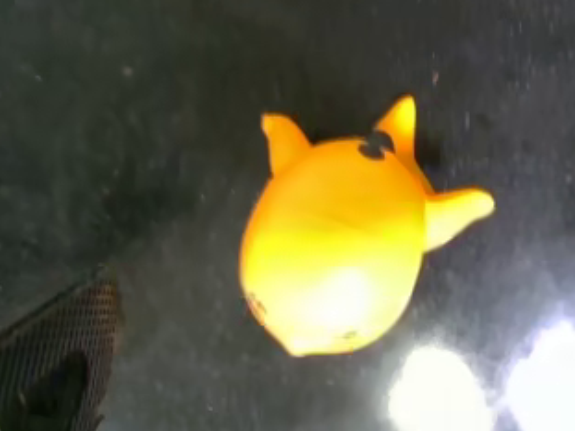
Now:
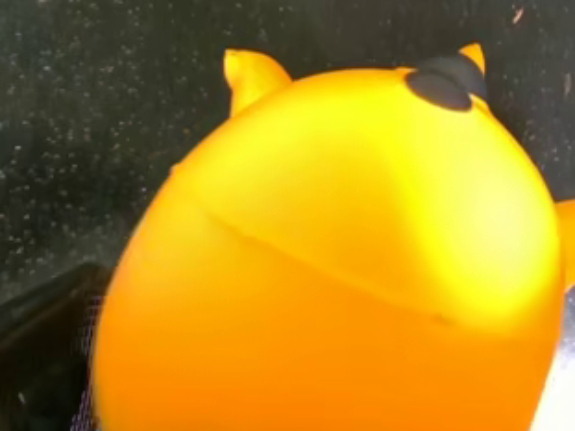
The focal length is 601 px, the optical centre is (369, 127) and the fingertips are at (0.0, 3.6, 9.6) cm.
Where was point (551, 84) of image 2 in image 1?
[458, 119]
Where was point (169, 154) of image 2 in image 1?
[217, 173]
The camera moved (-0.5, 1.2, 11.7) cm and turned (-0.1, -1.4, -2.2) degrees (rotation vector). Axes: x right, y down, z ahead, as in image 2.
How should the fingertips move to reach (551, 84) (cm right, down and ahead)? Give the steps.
In image 1: (458, 119)
Lens distortion: small
Without the rotation = (458, 119) rotated by (0.1, 1.4, 2.2) degrees = (473, 122)
Disparity in x = 473 - 551 = -78 px
Pixels from centre = 473 - 369 = 104 px
Depth = (focal length * move right - pixels from centre * move ahead) / disparity = (601 * (-0.5) - 104 * 11.7) / (-78) = (-300.5 - 1216.8) / (-78) = -1517.3 / (-78) = 19.5 cm
Right of the camera = (x - centre x) * depth / focal length = (551 - 369) * 19.5 / 601 = 5.9 cm
Down from the camera = (y - centre y) * depth / focal length = (84 - 127) * 19.5 / 601 = -1.4 cm
Offset = (right, down, depth) - fingertips = (5.9, -1.4, 19.5) - (0.0, 3.6, 9.6) = (5.9, -5.0, 9.9) cm
Would closing now pinch that exact spot? no
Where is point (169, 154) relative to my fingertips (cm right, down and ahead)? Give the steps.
In image 1: (217, 173)
Lens distortion: small
Without the rotation = (217, 173) rotated by (0.1, 1.4, 2.2) degrees = (231, 166)
Disparity in x = 231 - 169 = 62 px
Pixels from centre = 231 - 369 = -138 px
Depth = (focal length * move right - pixels from centre * move ahead) / disparity = (601 * (-0.5) - (-138) * 11.7) / 62 = (-300.5 - (-1614.6)) / 62 = 1314.1 / 62 = 21.2 cm
Right of the camera = (x - centre x) * depth / focal length = (169 - 369) * 21.2 / 601 = -7.1 cm
Down from the camera = (y - centre y) * depth / focal length = (154 - 127) * 21.2 / 601 = 1.0 cm
Offset = (right, down, depth) - fingertips = (-7.1, 1.0, 21.2) - (0.0, 3.6, 9.6) = (-7.1, -2.6, 11.6) cm
Would closing now pinch that exact spot? no
